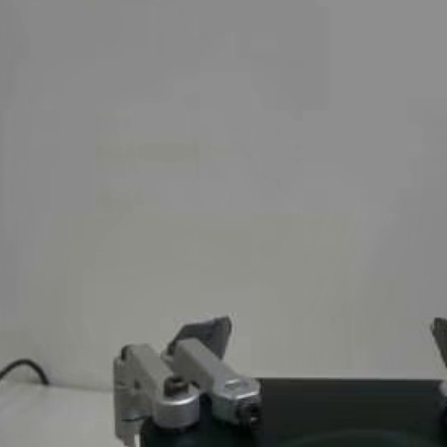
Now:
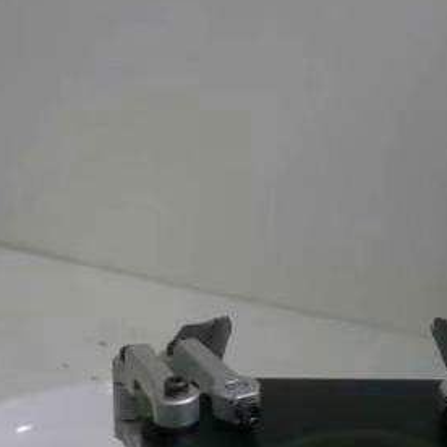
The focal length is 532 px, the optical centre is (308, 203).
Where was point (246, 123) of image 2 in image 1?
[310, 240]
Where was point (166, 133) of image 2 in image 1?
[232, 259]
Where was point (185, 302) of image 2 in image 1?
hidden
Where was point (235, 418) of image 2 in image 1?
on the gripper
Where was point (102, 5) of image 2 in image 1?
[159, 147]
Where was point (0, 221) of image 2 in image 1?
[82, 363]
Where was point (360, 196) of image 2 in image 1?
[436, 299]
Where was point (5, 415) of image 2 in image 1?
out of view
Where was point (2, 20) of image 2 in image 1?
[69, 173]
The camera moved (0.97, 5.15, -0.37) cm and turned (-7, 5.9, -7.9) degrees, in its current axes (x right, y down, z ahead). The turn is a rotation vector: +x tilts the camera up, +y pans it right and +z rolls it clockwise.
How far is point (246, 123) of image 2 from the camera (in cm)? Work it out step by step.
Same point in image 1: (310, 240)
Lens distortion: small
With the camera's turn undone = (310, 240) rotated by (7, -5.9, 7.9) degrees = (255, 171)
Disparity in y = 171 - 123 = 48 px
Pixels from centre = 171 - 203 = -32 px
Depth = (focal length × move down - pixels from centre × move ahead) / disparity = (532 × 5.15 - (-32) × (-0.37)) / 48 = (2739.8 - 11.84) / 48 = 2727.96 / 48 = 56.8 cm
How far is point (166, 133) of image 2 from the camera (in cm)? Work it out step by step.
Same point in image 1: (232, 259)
Lens distortion: small
With the camera's turn undone = (232, 259) rotated by (7, -5.9, 7.9) degrees = (173, 179)
Disparity in y = 179 - 133 = 46 px
Pixels from centre = 179 - 203 = -24 px
Depth = (focal length × move down - pixels from centre × move ahead) / disparity = (532 × 5.15 - (-24) × (-0.37)) / 46 = (2739.8 - 8.88) / 46 = 2730.92 / 46 = 59.4 cm
